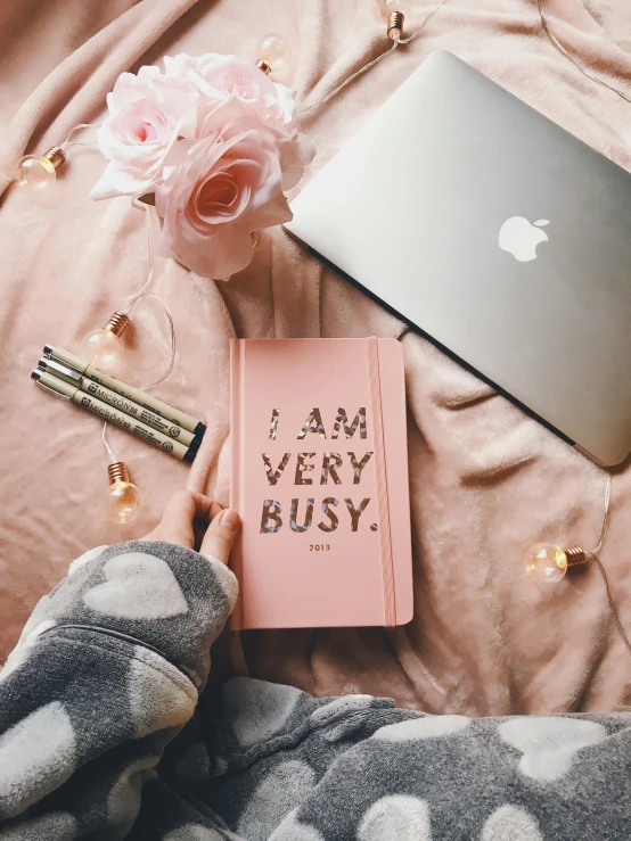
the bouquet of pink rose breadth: 14.1 centimeters
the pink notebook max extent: 20.7 centimeters
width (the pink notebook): 12.8 centimeters
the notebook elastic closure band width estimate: 0.7 centimeters
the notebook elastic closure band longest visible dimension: 21.1 centimeters
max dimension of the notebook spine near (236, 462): 21.2 centimeters
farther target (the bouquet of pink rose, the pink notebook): The pink notebook
